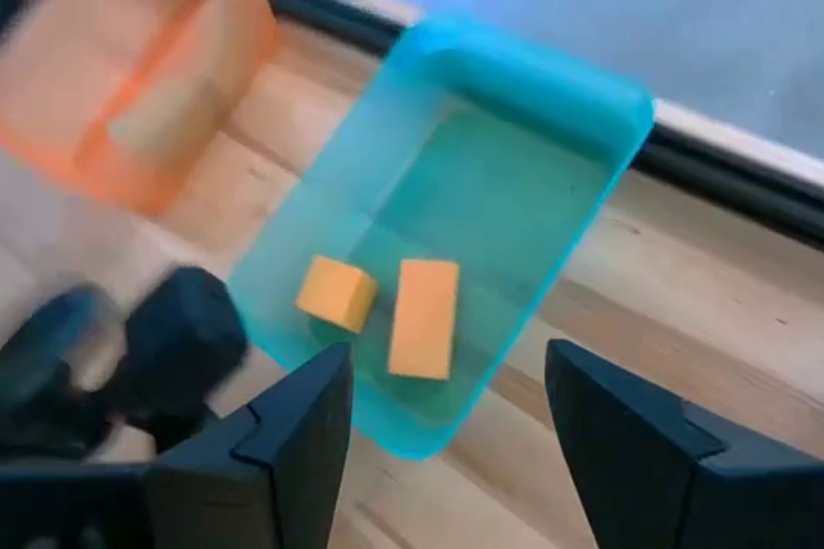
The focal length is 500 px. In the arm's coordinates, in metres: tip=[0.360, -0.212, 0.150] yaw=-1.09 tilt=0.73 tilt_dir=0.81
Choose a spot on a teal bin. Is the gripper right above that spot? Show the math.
Teal bin: at (470, 165)
Where the gripper would land: (514, 407)
Offset right in the image: about -0.016 m
Offset up in the image: about 0.138 m
Image right, in the arm's axes = (cos(yaw), sin(yaw)) = (cos(-1.09), sin(-1.09)) = (0.462, -0.887)
Image up, in the arm's axes = (-sin(yaw), cos(yaw)) = (0.887, 0.462)
Move = offset right * image right + offset up * image up = -0.016 * (0.462, -0.887) + 0.138 * (0.887, 0.462) = (0.115, 0.078) m
Goal = tip + move = (0.360, -0.212) + (0.115, 0.078) = (0.475, -0.134) m
Length of the move = sqrt(0.115^2 + 0.078^2) = 0.139 m
Lined up (within 0.02 m)? 0.139 >= 0.02, so no
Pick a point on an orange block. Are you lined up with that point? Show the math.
Orange block: at (420, 356)
Where the gripper would land: (514, 407)
Offset right in the image: about -0.044 m
Offset up in the image: about 0.025 m
Image right, in the arm's axes = (cos(yaw), sin(yaw)) = (cos(-1.09), sin(-1.09)) = (0.462, -0.887)
Image up, in the arm's axes = (-sin(yaw), cos(yaw)) = (0.887, 0.462)
Move = offset right * image right + offset up * image up = -0.044 * (0.462, -0.887) + 0.025 * (0.887, 0.462) = (0.002, 0.051) m
Goal = tip + move = (0.360, -0.212) + (0.002, 0.051) = (0.362, -0.161) m
Length of the move = sqrt(0.002^2 + 0.051^2) = 0.051 m
Lined up (within 0.02 m)? 0.051 >= 0.02, so no
